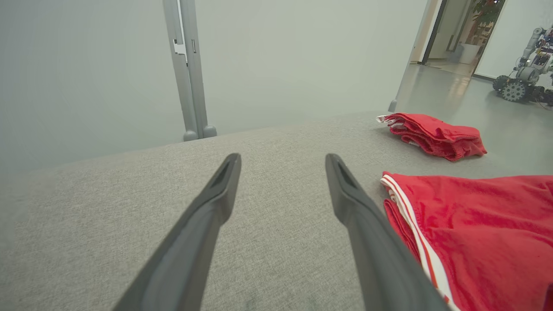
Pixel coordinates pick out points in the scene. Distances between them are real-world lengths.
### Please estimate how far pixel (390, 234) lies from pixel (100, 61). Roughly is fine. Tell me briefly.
The distance is about 67 cm.

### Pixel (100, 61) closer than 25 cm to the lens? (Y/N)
N

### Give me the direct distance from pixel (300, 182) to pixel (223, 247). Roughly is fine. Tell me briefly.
Around 13 cm, point to point.

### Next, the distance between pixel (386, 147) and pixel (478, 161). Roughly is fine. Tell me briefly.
Just about 17 cm.

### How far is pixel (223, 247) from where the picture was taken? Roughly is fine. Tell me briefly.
Estimated at 19 cm.

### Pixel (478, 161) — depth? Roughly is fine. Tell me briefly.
I'd say 37 cm.

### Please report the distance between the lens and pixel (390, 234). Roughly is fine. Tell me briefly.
Somewhere near 6 cm.

